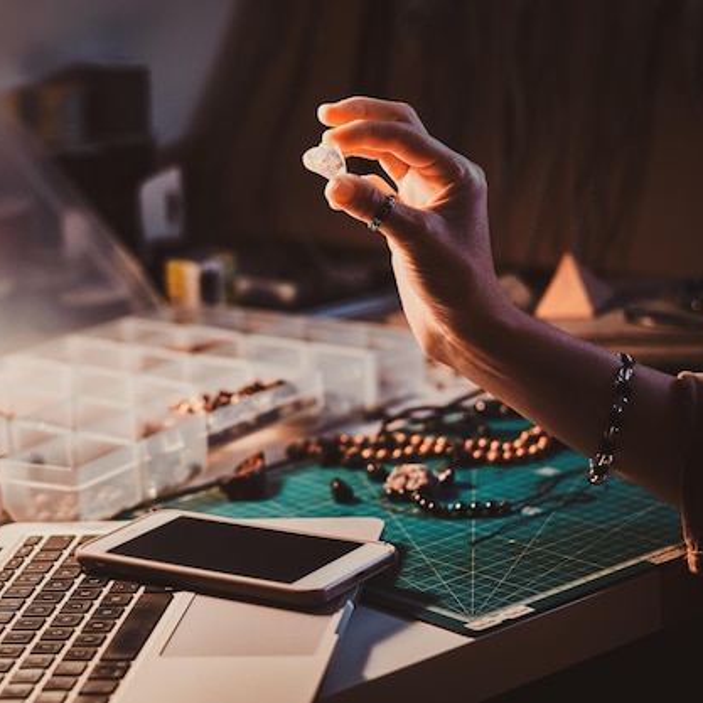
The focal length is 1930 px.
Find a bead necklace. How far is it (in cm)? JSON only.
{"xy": [429, 447], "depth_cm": 116.7}
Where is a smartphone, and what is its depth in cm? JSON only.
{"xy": [238, 557], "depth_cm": 93.9}
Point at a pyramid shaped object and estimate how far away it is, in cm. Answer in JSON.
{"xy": [572, 294], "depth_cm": 135.5}
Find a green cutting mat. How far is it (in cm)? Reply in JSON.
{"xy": [481, 552], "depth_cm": 100.8}
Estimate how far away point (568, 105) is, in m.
1.624
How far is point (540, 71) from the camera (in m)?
1.636
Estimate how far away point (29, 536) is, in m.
0.994
